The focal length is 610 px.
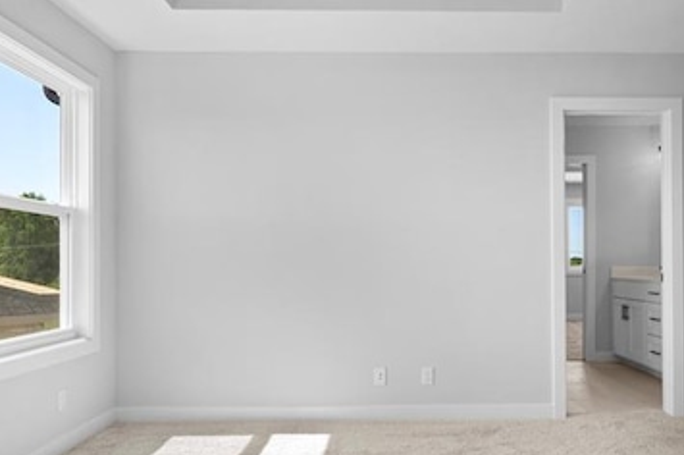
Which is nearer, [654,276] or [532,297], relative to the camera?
[532,297]

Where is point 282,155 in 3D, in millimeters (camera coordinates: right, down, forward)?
(-382, -474, 4149)

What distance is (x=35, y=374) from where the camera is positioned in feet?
10.7

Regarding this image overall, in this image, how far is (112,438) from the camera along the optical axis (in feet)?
12.2

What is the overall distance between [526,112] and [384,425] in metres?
2.26

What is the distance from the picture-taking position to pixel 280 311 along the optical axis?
410 cm

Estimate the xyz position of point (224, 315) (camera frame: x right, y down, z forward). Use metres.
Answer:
(-0.77, 0.59, 4.12)

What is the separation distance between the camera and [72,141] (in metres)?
3.91

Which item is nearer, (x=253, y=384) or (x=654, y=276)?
(x=253, y=384)

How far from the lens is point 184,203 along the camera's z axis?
13.7 ft

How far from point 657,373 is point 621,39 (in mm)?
3212

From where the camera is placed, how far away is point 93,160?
394cm

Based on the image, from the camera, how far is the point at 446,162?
4.05m

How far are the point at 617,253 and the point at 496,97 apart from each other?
10.6 ft

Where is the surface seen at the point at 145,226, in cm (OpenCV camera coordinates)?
(-128, 0, 419)

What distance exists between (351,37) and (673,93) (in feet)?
7.20

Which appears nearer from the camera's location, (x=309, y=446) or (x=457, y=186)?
(x=309, y=446)

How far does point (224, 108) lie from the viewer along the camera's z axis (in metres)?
4.19

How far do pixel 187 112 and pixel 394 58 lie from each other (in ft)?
4.65

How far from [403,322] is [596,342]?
10.6 feet

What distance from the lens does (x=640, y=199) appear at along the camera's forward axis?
20.9 feet

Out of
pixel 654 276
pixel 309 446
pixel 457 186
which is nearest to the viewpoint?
pixel 309 446

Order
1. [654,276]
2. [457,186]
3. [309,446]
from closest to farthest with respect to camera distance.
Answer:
1. [309,446]
2. [457,186]
3. [654,276]
